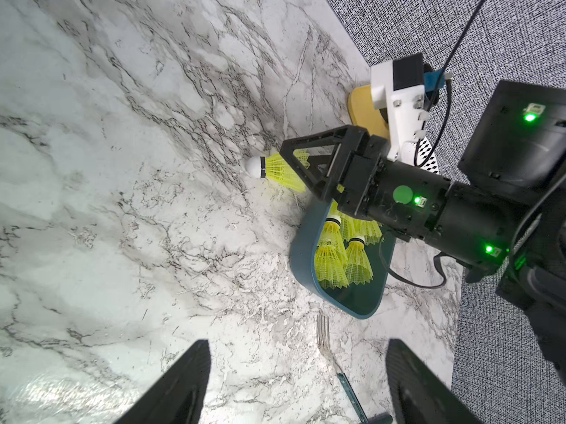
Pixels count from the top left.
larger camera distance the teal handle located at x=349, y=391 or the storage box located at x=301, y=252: the teal handle
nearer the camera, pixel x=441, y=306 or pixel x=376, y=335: pixel x=376, y=335
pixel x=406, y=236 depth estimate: 20.5 cm
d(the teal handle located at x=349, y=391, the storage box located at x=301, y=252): 25.4 cm
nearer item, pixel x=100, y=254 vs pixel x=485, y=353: pixel x=100, y=254
